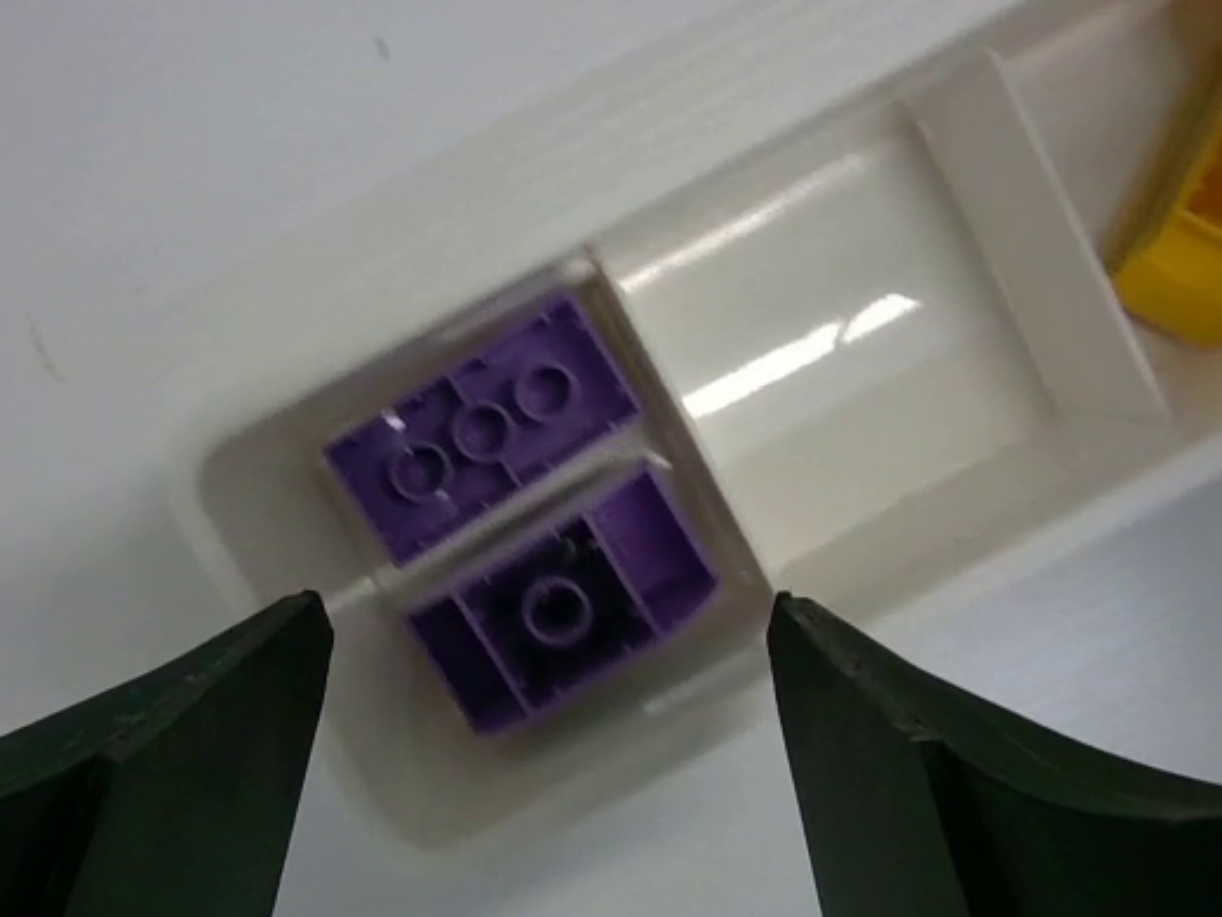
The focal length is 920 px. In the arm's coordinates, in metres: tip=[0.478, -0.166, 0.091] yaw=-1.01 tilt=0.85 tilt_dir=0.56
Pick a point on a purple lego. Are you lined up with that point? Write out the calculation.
Purple lego: at (544, 393)
Spot straight below the gripper: (550, 593)
Gap right in the picture: about -0.001 m
Gap up in the picture: about 0.041 m
Picture right, in the arm's axes = (cos(yaw), sin(yaw)) = (cos(-1.01), sin(-1.01)) = (0.532, -0.847)
Picture up, in the arm's axes = (-sin(yaw), cos(yaw)) = (0.847, 0.532)
Move = gap right * picture right + gap up * picture up = -0.001 * (0.532, -0.847) + 0.041 * (0.847, 0.532) = (0.034, 0.023) m
New position = tip + move = (0.478, -0.166) + (0.034, 0.023) = (0.512, -0.143) m
Length of the move = sqrt(0.034^2 + 0.023^2) = 0.041 m
Lined up (within 0.02 m)? 0.041 >= 0.02, so no
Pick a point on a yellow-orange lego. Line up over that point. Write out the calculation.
Yellow-orange lego: at (1218, 241)
Spot straight below the gripper: (550, 593)
Gap right in the picture: about 0.148 m
Gap up in the picture: about 0.075 m
Picture right, in the arm's axes = (cos(yaw), sin(yaw)) = (cos(-1.01), sin(-1.01)) = (0.532, -0.847)
Picture up, in the arm's axes = (-sin(yaw), cos(yaw)) = (0.847, 0.532)
Move = gap right * picture right + gap up * picture up = 0.148 * (0.532, -0.847) + 0.075 * (0.847, 0.532) = (0.142, -0.085) m
New position = tip + move = (0.478, -0.166) + (0.142, -0.085) = (0.620, -0.251) m
Length of the move = sqrt(0.142^2 + (-0.085)^2) = 0.165 m
Lined up to begin with (within 0.02 m)? 0.165 >= 0.02, so no
